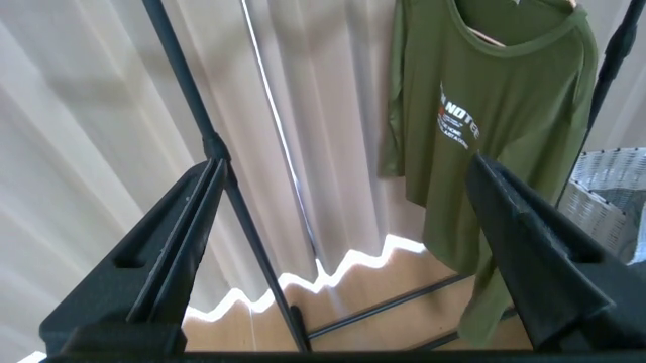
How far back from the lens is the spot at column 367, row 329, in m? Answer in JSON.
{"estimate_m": 1.012}
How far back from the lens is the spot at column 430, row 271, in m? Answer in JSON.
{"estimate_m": 1.106}
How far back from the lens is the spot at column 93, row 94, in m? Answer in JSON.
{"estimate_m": 0.575}
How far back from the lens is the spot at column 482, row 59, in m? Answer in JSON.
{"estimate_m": 0.409}
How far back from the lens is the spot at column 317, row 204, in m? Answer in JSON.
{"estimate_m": 0.901}
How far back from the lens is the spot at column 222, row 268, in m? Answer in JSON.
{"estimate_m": 0.945}
